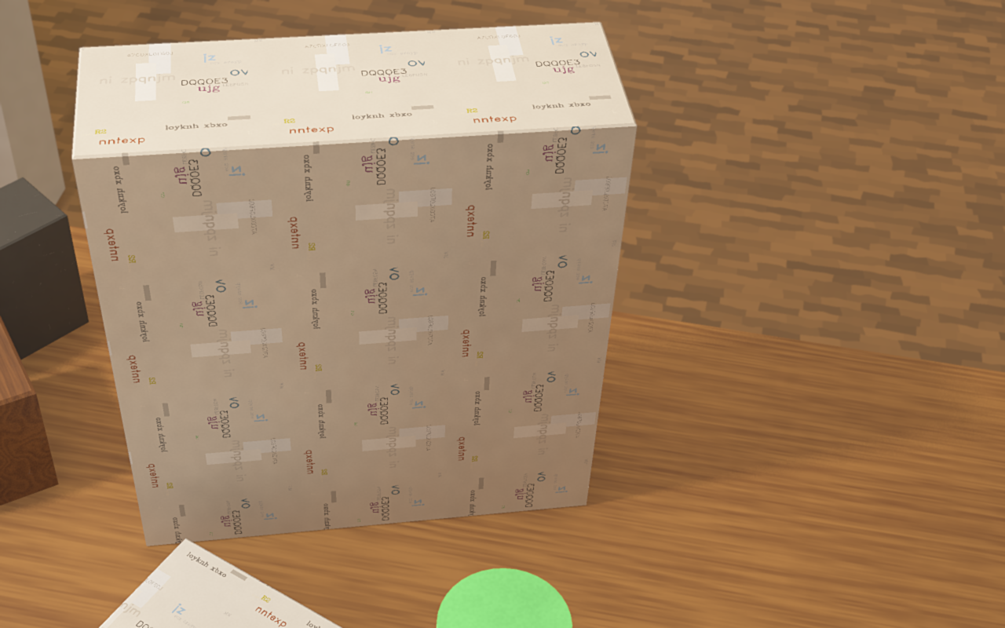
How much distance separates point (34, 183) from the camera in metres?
2.05

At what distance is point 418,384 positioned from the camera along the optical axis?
1.935 ft

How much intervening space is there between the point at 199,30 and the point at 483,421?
1.96 meters

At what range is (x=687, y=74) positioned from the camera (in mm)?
2424

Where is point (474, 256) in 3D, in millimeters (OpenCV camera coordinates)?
(-10, -20, 547)

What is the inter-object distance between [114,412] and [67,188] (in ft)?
5.11

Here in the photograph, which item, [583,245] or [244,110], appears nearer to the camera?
[244,110]

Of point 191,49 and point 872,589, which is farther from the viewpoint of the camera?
point 872,589

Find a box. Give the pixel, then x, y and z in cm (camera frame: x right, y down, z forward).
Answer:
[355, 271], at (-5.2, -1.5, 54.3)

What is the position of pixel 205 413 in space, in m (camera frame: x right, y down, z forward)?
(-0.112, 0.037, 0.583)

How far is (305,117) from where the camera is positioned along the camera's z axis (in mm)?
510

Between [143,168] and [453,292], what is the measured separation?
122 millimetres

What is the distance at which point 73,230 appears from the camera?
2.522ft

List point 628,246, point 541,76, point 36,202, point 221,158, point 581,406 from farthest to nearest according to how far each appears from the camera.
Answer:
point 628,246 → point 36,202 → point 581,406 → point 541,76 → point 221,158

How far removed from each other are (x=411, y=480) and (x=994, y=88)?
2024 millimetres

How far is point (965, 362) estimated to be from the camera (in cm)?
200.0

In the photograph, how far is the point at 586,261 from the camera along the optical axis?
0.56 meters

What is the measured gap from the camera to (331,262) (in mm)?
539
